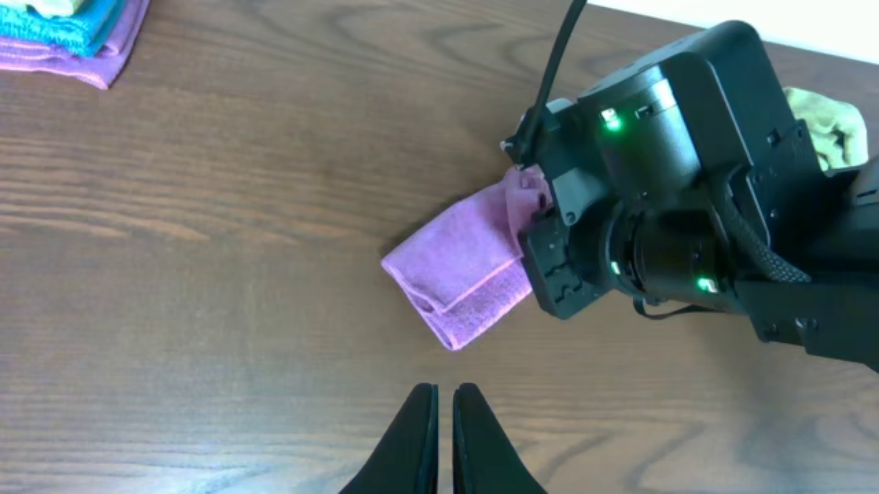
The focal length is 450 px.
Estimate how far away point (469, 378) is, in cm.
40.4
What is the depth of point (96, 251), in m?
0.351
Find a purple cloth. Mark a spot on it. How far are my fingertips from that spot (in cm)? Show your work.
Where the fingertips would meet: at (438, 405), depth ~ 9.5 cm
Purple cloth: at (456, 269), depth ~ 38.7 cm
Forward = object depth - fingertip depth = 38.7 - 9.5 = 29.2 cm
Right of the fingertips ~ 1.3 cm
Down from the fingertips ~ -1.5 cm
Distance = sqrt(forward**2 + right**2 + down**2) = sqrt(29.2**2 + 1.3**2 + (-1.5)**2) = 29.3 cm
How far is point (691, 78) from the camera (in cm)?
16.8
